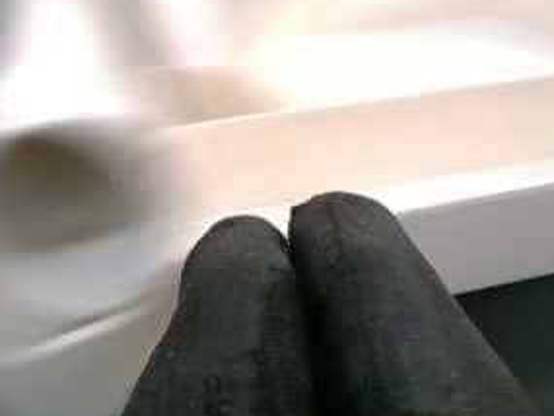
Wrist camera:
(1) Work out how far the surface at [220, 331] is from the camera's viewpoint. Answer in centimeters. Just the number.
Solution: 7.0
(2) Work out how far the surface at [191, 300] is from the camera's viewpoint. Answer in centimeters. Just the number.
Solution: 7.6
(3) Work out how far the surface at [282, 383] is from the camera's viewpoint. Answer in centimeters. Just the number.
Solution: 6.6
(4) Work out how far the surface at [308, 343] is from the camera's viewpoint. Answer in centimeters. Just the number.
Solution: 7.5
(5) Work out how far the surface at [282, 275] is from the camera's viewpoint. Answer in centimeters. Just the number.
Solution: 8.1
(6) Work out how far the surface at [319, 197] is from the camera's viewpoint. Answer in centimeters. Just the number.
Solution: 9.4
